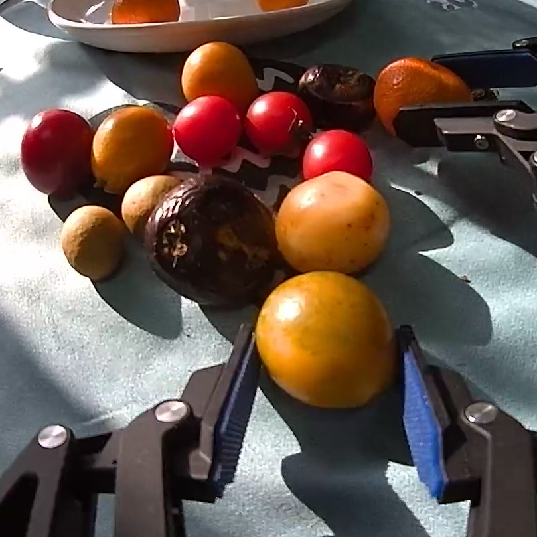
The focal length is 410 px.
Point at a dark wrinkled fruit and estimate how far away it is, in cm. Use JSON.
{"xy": [208, 237], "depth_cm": 12.3}
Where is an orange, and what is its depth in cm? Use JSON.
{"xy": [411, 81], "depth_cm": 15.7}
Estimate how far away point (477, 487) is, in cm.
6.0
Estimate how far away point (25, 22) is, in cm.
26.8
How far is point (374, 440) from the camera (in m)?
0.113
